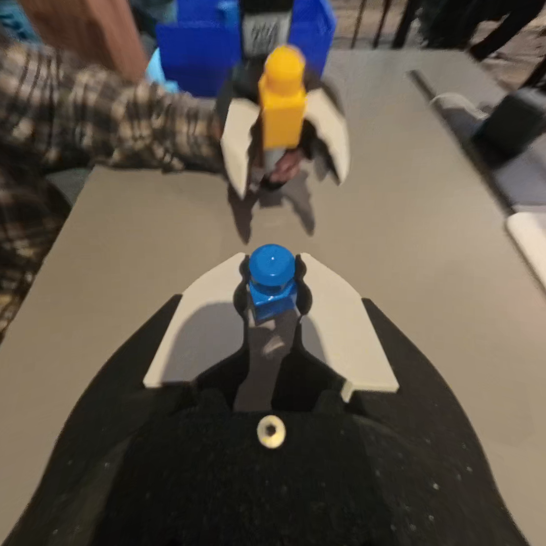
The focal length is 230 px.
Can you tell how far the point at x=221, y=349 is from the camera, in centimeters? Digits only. 7.1
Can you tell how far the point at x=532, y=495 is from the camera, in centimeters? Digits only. 17.3
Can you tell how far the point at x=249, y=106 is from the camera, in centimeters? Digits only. 19.9
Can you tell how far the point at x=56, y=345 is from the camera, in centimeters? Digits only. 21.9
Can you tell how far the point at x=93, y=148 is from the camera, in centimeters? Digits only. 32.0
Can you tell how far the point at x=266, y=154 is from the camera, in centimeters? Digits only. 24.3
